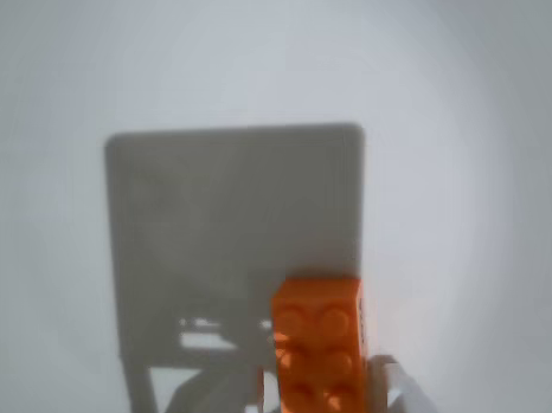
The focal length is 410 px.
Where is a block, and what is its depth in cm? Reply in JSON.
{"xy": [318, 316], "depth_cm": 8.9}
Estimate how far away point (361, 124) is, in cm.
9.8
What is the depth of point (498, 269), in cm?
9.3
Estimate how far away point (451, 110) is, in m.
0.093
